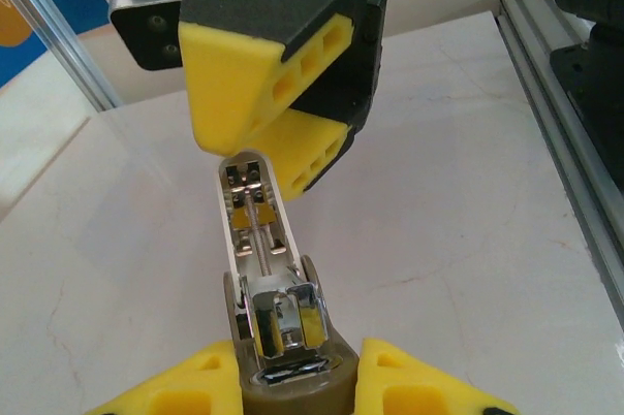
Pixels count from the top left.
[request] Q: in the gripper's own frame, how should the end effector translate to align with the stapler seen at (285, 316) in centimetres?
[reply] 0.3 centimeters left / 1.3 centimeters up.
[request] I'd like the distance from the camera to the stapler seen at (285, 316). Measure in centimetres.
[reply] Roughly 9.0 centimeters.
